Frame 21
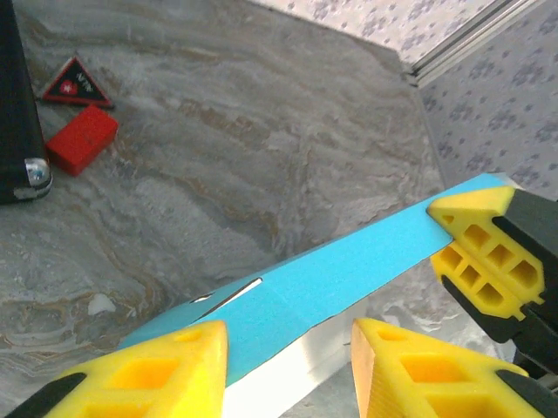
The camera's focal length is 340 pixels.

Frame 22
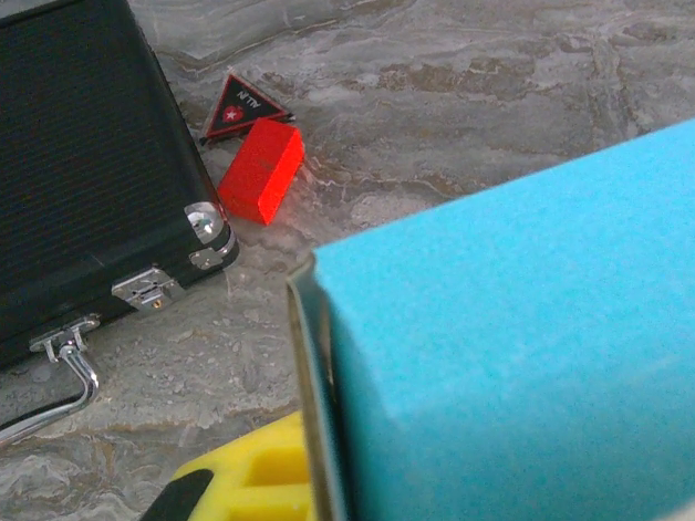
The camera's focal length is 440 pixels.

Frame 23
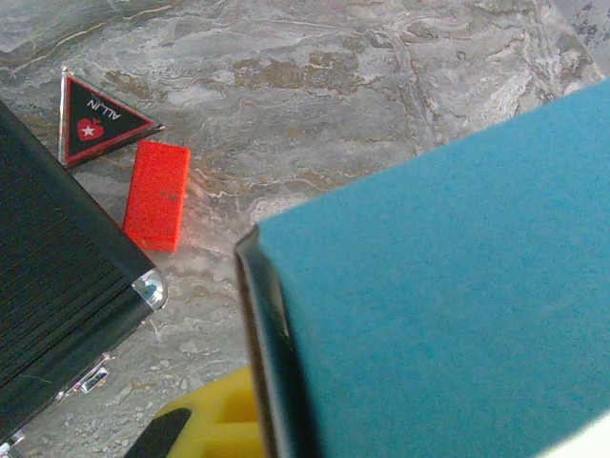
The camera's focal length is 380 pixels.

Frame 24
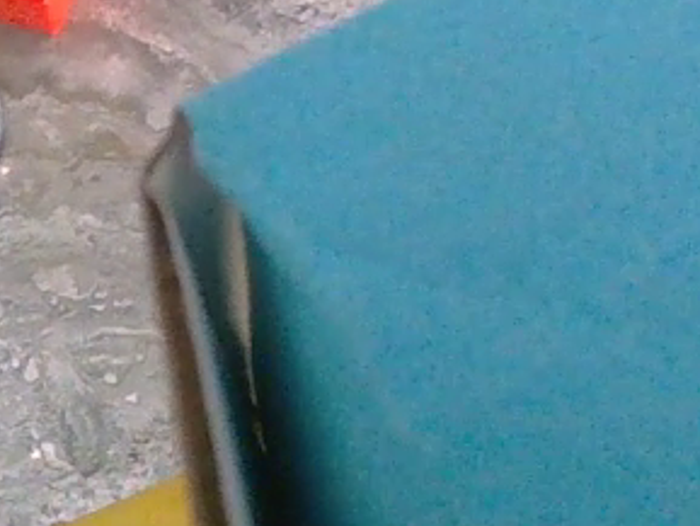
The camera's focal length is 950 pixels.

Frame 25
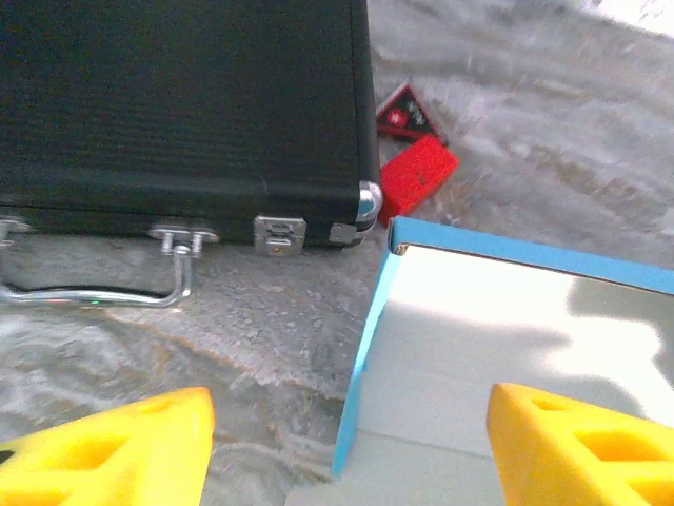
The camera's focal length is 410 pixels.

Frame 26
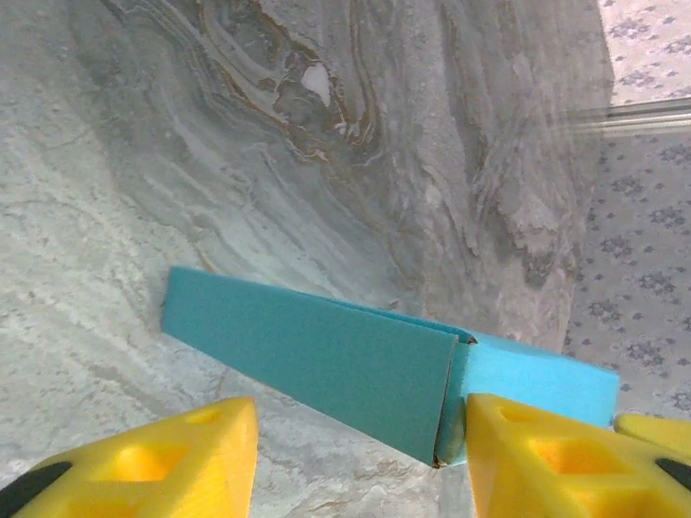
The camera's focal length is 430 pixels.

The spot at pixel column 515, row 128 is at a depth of 42.1 cm.
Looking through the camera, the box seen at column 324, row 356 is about 10.6 cm away.
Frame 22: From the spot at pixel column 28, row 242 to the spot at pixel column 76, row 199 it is 3.1 cm.
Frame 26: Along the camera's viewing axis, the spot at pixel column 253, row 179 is 19.8 cm out.
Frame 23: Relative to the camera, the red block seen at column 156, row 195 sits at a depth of 21.5 cm.
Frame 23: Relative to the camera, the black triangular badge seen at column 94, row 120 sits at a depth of 23.5 cm.
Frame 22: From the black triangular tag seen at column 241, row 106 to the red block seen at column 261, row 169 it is 7.7 cm.
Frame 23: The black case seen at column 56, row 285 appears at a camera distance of 15.6 cm.
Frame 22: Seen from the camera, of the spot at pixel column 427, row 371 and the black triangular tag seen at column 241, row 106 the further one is the black triangular tag seen at column 241, row 106.
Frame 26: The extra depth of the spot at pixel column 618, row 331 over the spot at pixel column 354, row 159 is 43.6 cm.
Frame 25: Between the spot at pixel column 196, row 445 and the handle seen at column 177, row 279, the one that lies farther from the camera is the handle seen at column 177, row 279.
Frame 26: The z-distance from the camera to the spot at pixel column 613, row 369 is 67.2 cm.
